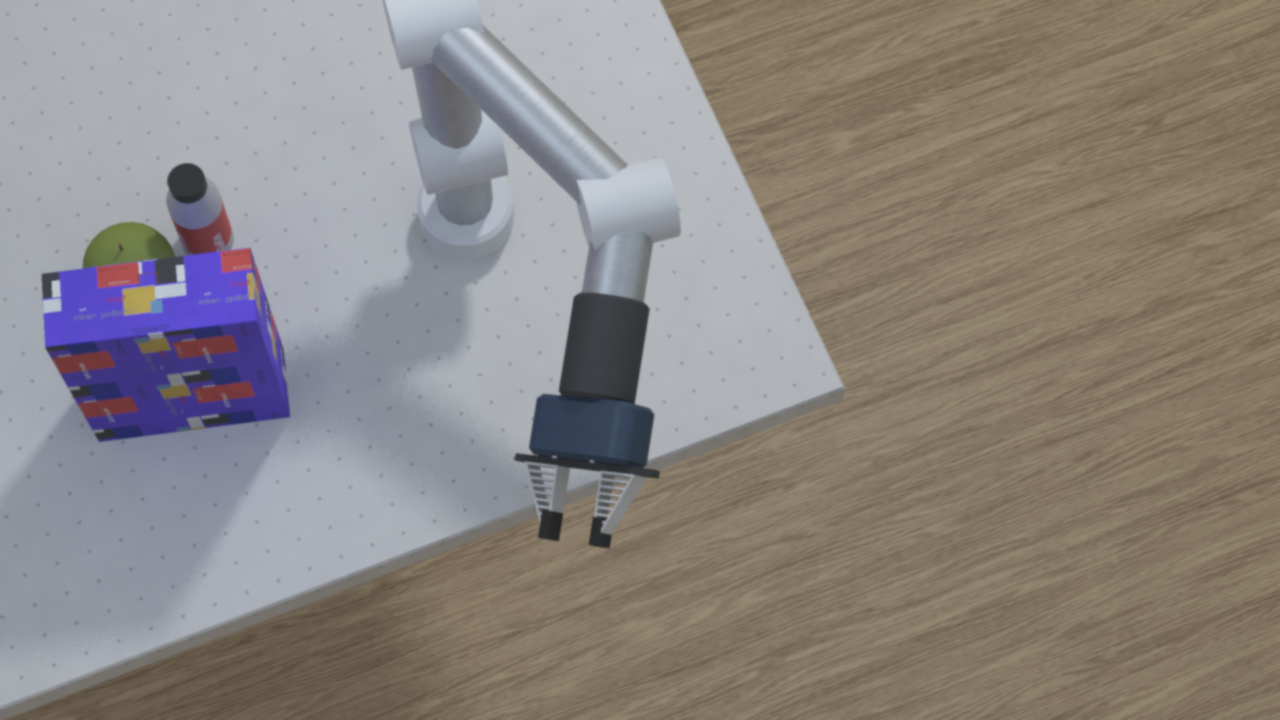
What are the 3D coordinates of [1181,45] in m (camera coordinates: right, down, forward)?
(0.732, -0.425, 3.128)

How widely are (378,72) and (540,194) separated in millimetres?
185

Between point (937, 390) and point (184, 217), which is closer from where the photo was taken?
point (184, 217)

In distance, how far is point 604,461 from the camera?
1676 millimetres

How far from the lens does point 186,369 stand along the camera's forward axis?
1766 mm

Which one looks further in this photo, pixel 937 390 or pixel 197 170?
pixel 937 390

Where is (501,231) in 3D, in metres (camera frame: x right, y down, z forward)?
(-0.115, -0.107, 1.923)

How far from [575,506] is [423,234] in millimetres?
967

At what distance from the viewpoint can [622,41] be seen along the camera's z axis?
79.78 inches

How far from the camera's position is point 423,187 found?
1931 millimetres

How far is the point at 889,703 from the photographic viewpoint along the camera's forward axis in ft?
9.095

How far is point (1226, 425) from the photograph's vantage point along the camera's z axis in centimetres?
291.6

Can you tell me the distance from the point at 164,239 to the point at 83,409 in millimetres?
167

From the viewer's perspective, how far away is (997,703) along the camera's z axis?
2.774m

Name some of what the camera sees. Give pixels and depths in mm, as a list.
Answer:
- box (166, 344): 1719 mm

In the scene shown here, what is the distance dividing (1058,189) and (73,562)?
63.47 inches

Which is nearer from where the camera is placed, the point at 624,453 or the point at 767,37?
the point at 624,453

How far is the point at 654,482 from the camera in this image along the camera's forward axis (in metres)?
2.876
